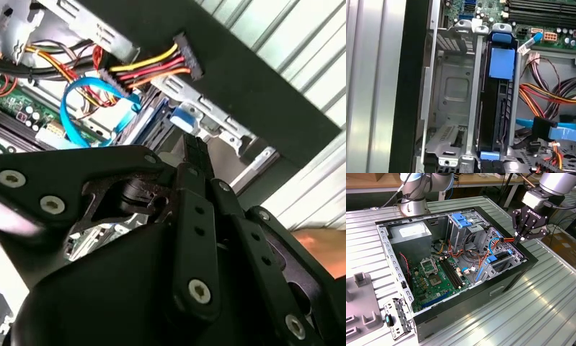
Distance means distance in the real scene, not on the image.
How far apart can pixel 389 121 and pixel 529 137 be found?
0.219m

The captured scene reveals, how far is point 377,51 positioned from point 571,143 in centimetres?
34.0

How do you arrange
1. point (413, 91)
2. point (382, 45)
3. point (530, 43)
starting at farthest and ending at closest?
point (382, 45) > point (530, 43) > point (413, 91)

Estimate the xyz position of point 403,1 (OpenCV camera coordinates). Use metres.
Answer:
(-0.092, -0.135, 0.370)

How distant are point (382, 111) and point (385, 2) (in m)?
0.174

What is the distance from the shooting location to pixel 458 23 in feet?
0.668

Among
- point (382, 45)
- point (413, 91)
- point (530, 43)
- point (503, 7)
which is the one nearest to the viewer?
point (413, 91)

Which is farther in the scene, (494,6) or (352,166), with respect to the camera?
(352,166)

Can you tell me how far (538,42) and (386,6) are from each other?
0.806ft

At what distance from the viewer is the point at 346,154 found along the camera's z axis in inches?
14.97

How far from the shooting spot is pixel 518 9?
0.334 metres

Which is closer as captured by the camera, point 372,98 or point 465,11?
point 465,11

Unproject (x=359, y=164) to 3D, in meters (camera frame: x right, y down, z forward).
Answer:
(-0.161, 0.124, 0.379)

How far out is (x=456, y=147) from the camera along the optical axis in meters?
0.247

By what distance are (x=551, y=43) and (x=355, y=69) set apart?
30.8 cm

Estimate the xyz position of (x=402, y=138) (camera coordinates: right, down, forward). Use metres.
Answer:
(-0.048, 0.042, 0.194)

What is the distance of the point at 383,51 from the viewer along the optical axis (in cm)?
37.3

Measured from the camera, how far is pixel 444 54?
0.362 meters

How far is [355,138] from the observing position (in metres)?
0.379

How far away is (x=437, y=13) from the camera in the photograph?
197 millimetres

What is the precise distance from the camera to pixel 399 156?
0.194 m

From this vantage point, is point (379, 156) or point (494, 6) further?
point (379, 156)

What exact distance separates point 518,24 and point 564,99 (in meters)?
0.132
